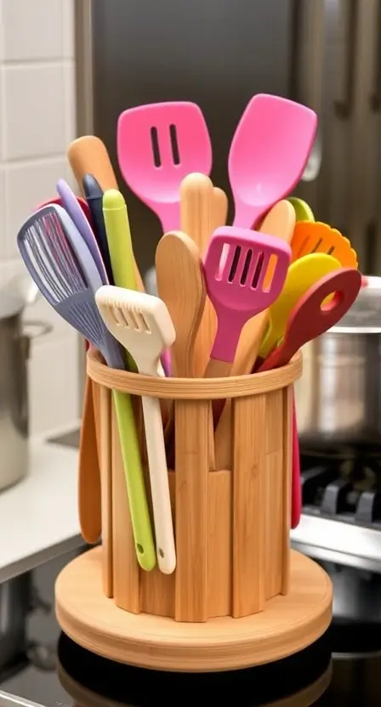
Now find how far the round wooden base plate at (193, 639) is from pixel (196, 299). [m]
0.24 meters
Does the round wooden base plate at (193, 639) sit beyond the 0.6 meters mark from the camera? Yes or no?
yes
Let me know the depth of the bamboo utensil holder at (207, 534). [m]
1.23 meters
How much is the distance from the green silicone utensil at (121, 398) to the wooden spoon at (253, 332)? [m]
0.10 meters
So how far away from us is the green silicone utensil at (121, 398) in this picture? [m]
1.21 meters
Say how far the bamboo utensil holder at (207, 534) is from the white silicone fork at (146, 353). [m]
0.14 meters
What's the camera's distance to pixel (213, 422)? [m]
1.23 meters
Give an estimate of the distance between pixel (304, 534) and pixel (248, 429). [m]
0.28 meters
